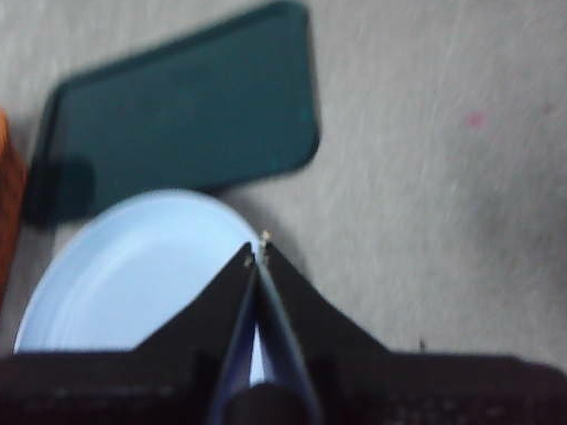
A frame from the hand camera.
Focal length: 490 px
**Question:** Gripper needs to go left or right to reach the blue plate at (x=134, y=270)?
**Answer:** left

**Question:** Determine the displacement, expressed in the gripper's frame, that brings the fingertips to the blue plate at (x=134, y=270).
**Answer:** left: 3.4 inches; down: 4.9 inches; forward: 7.5 inches

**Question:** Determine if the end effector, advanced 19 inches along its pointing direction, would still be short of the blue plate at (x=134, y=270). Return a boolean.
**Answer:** false

